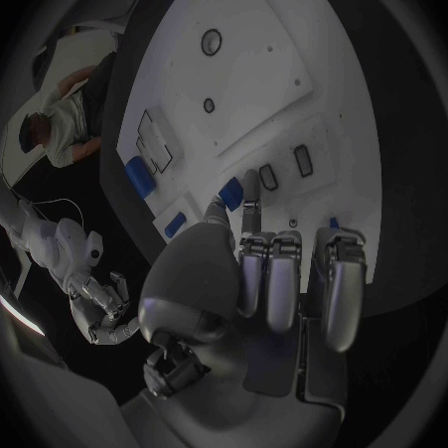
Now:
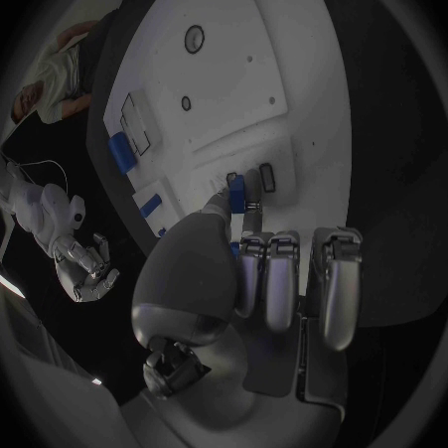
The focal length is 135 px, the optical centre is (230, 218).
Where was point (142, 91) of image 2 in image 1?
[158, 107]
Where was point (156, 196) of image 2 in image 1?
[179, 214]
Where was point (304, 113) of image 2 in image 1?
[327, 89]
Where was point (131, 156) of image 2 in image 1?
[150, 179]
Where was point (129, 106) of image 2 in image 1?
[146, 123]
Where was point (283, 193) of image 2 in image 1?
[321, 173]
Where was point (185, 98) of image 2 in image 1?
[207, 100]
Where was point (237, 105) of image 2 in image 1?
[264, 94]
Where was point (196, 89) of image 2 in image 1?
[218, 89]
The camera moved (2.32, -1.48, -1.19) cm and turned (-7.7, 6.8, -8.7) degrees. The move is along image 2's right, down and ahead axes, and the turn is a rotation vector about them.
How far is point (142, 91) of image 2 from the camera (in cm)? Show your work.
In image 1: (158, 107)
Lens distortion: too large to triangulate
Depth by eye: about 11.7 cm
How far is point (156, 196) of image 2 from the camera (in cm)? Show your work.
In image 1: (179, 214)
Lens distortion: too large to triangulate
Depth by eye: about 19.2 cm
